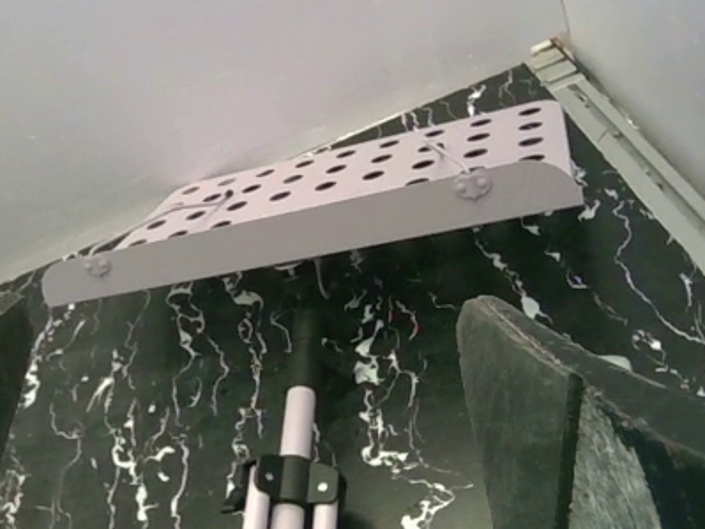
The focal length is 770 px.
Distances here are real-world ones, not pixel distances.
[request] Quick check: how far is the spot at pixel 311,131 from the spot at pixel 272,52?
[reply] Roughly 3.8 inches
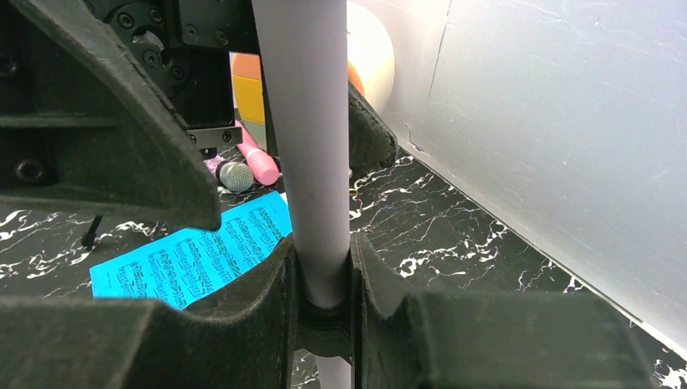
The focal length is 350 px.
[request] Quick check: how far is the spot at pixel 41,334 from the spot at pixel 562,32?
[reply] Roughly 20.3 inches
